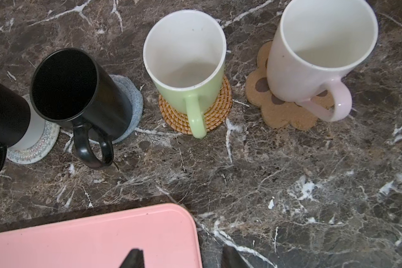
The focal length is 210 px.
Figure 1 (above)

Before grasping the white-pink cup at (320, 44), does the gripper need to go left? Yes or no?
no
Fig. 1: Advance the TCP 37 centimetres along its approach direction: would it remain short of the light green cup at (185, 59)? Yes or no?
no
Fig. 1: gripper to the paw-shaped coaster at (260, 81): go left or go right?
right
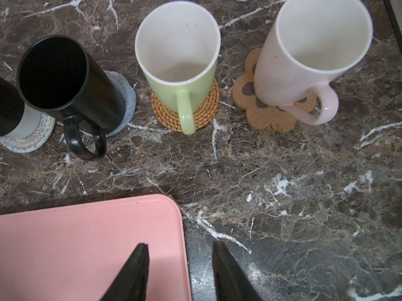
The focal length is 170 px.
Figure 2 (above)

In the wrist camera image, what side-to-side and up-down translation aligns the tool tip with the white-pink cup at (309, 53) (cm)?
right: 15.4; up: 9.5
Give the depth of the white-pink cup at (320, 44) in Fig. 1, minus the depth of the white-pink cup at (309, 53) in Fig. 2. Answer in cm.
3.6
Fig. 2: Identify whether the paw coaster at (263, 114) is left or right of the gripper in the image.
right
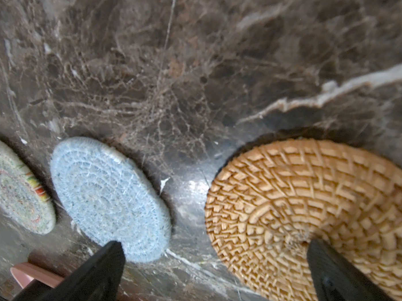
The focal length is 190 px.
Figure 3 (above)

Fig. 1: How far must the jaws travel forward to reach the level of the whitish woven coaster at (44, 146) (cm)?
21.9
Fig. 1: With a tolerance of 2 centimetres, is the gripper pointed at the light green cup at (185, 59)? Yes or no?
no
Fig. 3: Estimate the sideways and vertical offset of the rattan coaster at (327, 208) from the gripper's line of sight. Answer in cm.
right: 4.9; up: 2.5
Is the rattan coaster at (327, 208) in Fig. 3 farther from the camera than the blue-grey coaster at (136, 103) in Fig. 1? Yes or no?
no
